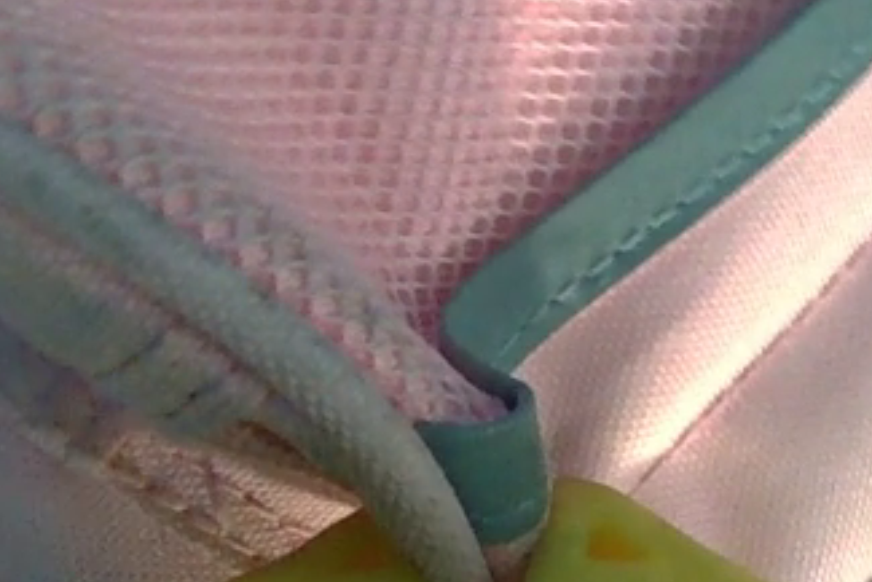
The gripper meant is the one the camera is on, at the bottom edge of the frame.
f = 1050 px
- The bag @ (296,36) sideways from the fingers: how far?
- 1.6 centimeters left.
- Looking down the gripper's axis, how far ahead of the tips is the bag?
- 0.8 centimeters.
- In the wrist camera, up or down from the end effector centerline, how far is the bag?
- 4.7 centimeters up.
